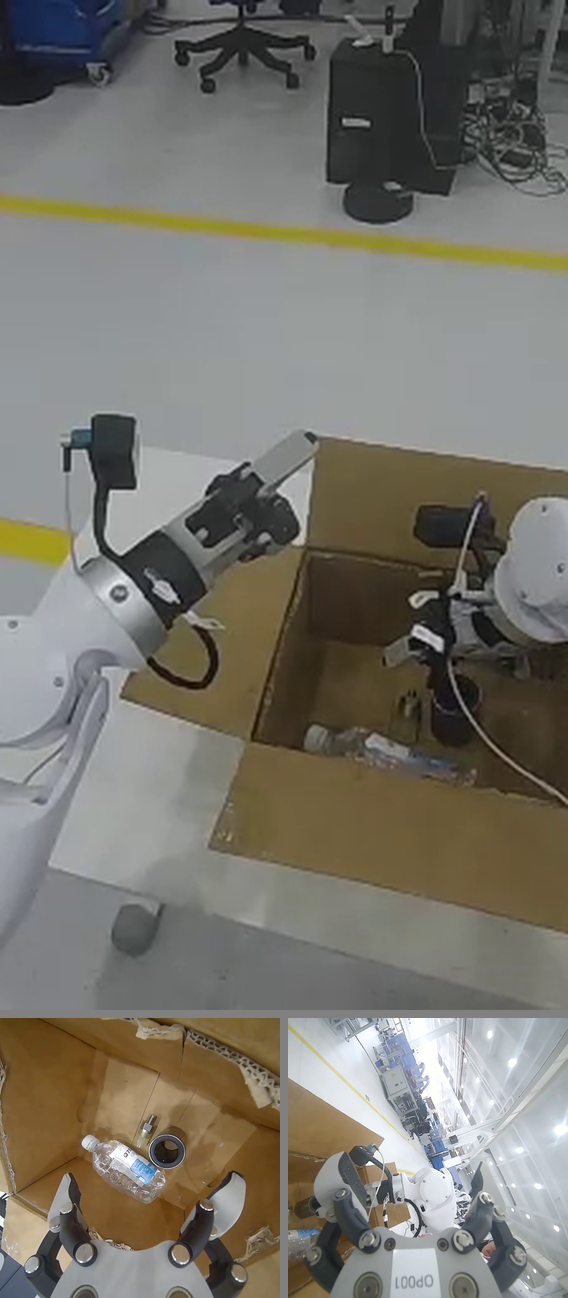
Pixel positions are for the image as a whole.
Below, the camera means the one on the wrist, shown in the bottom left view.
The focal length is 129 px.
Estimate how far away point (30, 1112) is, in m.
0.157
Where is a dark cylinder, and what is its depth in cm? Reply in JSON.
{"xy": [167, 1151], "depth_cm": 21.2}
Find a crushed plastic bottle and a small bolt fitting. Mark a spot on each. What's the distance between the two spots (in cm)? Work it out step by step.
Crushed plastic bottle: at (127, 1169), depth ≈ 24.8 cm
Small bolt fitting: at (147, 1129), depth ≈ 22.6 cm
Offset across the image ≈ 8.1 cm
Depth offset = 24.8 - 22.6 = 2.2 cm
Straight-line distance = √(offset across the image² + depth offset²) = √(8.1² + 2.2²) = 8.4 cm
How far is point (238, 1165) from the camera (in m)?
0.195
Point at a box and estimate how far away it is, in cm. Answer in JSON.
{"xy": [34, 1124], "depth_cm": 17.0}
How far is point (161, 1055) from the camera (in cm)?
10.8
